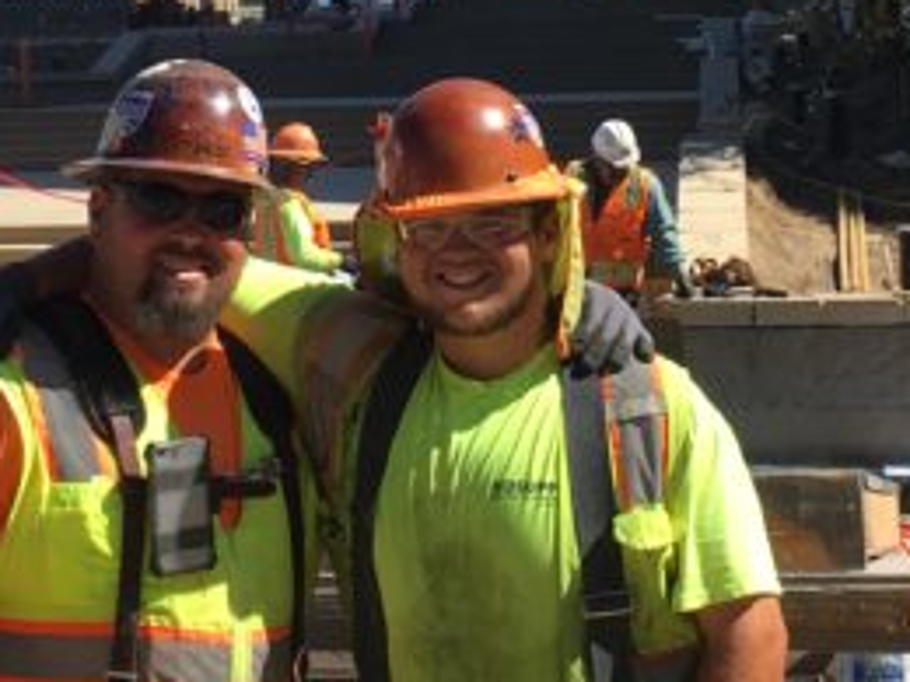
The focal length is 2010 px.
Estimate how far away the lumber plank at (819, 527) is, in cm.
491.8
